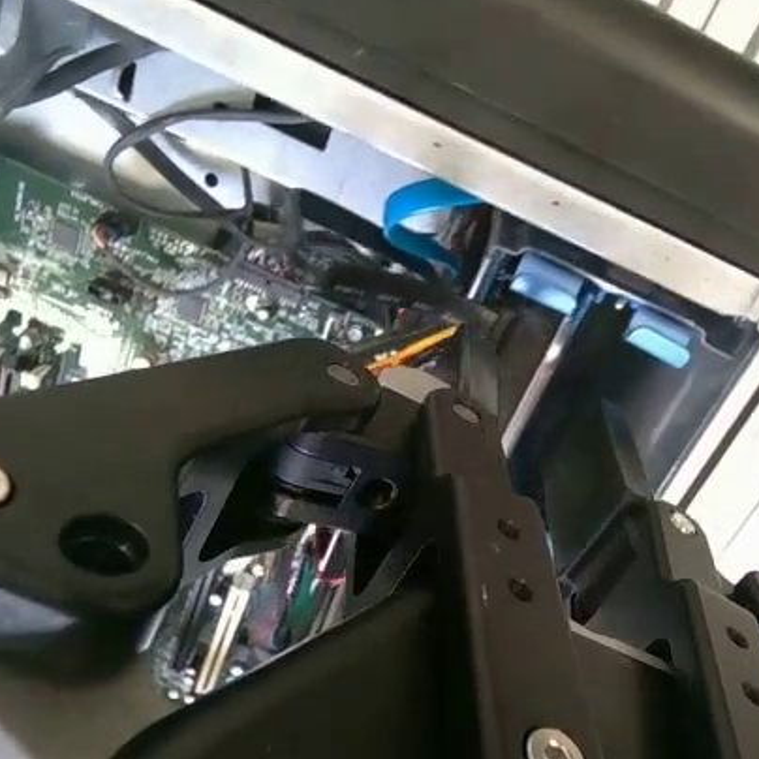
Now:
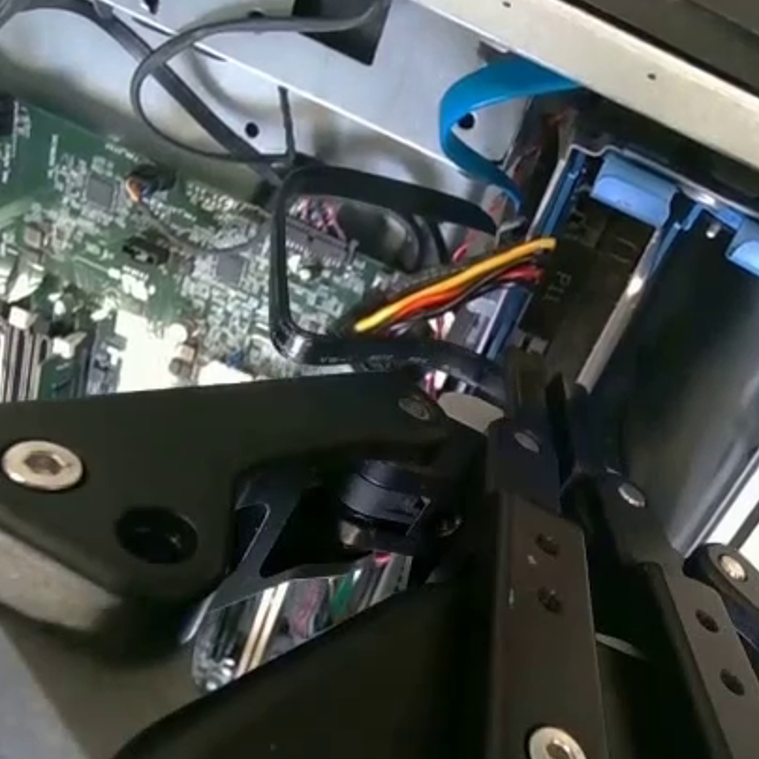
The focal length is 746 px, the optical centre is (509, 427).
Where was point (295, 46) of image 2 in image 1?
[257, 133]
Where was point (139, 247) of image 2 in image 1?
[105, 287]
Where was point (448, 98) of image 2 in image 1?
[391, 202]
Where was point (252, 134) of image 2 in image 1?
[212, 183]
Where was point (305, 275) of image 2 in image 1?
[262, 315]
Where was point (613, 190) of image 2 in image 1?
[528, 284]
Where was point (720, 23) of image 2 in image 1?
[609, 164]
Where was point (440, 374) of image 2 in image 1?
hidden
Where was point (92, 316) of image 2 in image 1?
[56, 349]
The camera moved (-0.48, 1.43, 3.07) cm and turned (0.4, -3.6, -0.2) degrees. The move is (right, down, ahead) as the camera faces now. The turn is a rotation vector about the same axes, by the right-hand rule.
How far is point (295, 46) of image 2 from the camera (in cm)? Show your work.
Match in image 1: (257, 133)
Lens distortion: small
Corrected for the turn = (257, 133) rotated by (-0.4, 3.6, 0.2) degrees = (310, 144)
Shift in y = 144 − 46 = 98 px
Pixels from centre = 144 − 427 = -283 px
Depth = (focal length × move down − pixels from centre × move ahead) / shift = (746 × 1.43 − (-283) × 3.07) / 98 = (1066.78 − (-868.81)) / 98 = 1935.59 / 98 = 19.8 cm
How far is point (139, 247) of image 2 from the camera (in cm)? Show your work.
Match in image 1: (105, 287)
Lens distortion: small
Corrected for the turn = (105, 287) rotated by (-0.4, 3.6, 0.2) degrees = (165, 295)
Shift in y = 295 − 247 = 48 px
Pixels from centre = 295 − 427 = -132 px
Depth = (focal length × move down − pixels from centre × move ahead) / shift = (746 × 1.43 − (-132) × 3.07) / 48 = (1066.78 − (-405.24)) / 48 = 1472.02 / 48 = 30.7 cm
